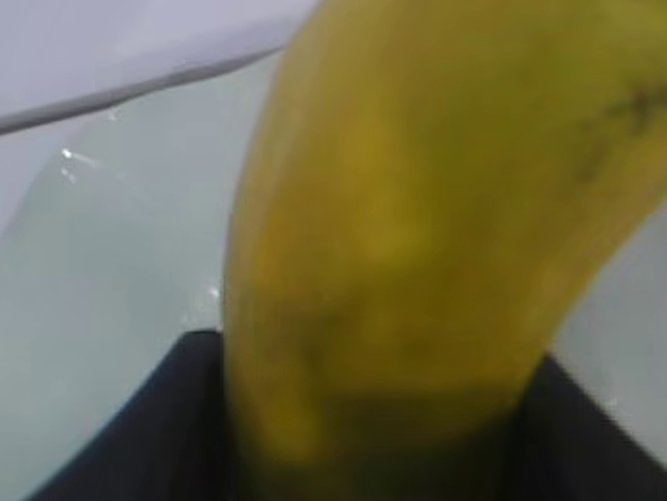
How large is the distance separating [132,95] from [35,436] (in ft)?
0.36

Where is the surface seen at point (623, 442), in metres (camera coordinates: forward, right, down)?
(0.091, 0.027, 0.018)

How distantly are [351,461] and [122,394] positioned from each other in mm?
163

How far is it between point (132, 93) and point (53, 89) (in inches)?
0.98

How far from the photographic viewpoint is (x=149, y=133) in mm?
290

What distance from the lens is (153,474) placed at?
8.8 centimetres

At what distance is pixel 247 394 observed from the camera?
3.71 inches

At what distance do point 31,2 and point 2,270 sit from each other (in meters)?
0.09

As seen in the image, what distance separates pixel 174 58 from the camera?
11.70 inches

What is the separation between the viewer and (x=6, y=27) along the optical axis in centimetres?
30.0

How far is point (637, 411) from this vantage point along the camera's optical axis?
25.8cm

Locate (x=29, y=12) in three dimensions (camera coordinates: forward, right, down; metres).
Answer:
(0.301, -0.098, -0.077)

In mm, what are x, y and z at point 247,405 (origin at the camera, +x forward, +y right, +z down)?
(95, -8, 15)

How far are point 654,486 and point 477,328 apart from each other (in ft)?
0.07

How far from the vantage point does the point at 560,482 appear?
0.292ft

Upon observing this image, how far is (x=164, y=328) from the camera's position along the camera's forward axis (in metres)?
0.25

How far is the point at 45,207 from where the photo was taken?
286mm

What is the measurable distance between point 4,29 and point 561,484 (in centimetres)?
26.3
